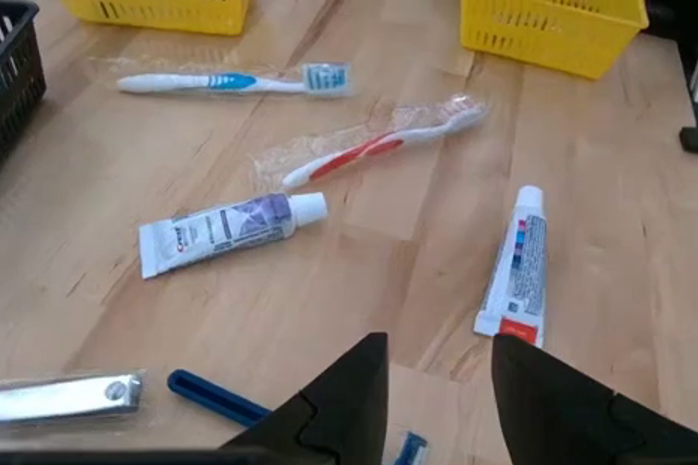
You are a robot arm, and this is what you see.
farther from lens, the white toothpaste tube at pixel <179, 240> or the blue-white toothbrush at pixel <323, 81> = blue-white toothbrush
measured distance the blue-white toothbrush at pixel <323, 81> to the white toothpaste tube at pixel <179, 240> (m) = 0.164
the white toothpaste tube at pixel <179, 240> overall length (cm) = 10.0
